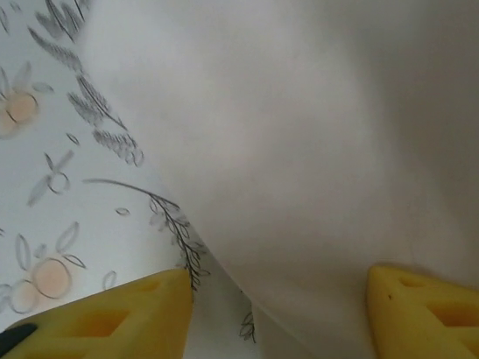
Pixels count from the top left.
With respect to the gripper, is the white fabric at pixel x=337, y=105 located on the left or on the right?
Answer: Right.
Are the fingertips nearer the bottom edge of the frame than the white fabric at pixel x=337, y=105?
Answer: Yes.
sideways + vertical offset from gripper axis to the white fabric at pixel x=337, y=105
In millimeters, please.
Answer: Right: 19 mm, then up: 40 mm.
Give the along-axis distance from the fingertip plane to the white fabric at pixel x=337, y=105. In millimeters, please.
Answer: Approx. 33 mm.
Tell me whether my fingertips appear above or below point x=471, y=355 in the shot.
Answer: Above.
